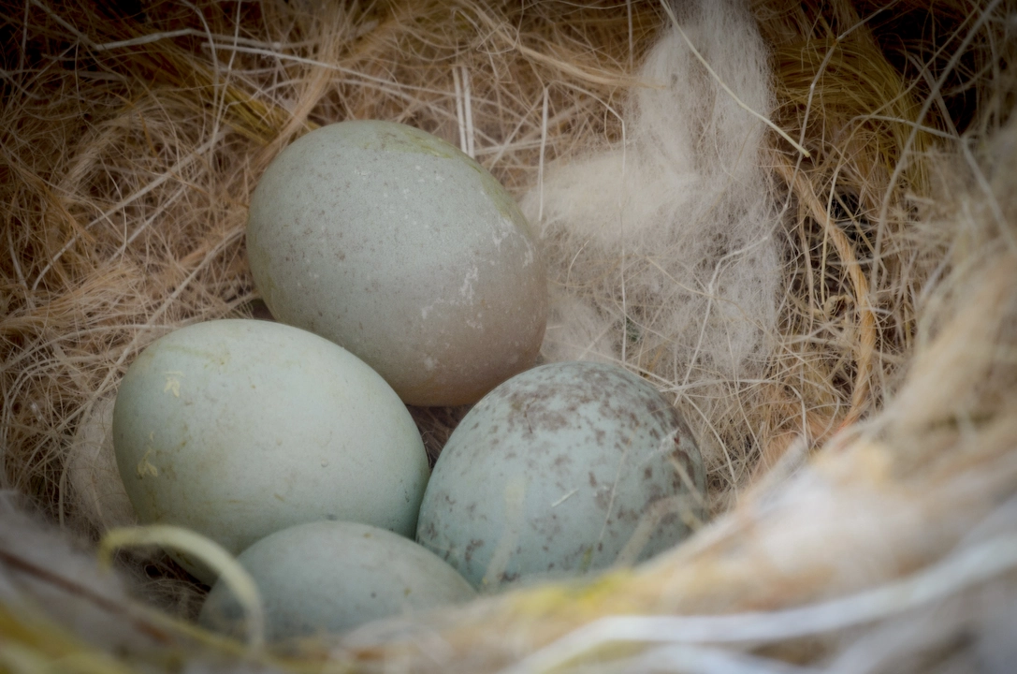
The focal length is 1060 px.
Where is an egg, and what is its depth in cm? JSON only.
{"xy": [262, 436], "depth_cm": 5.9}
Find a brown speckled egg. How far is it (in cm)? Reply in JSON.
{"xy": [399, 258], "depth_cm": 6.7}
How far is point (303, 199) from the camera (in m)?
0.069
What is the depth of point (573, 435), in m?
0.060
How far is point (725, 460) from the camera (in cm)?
7.1
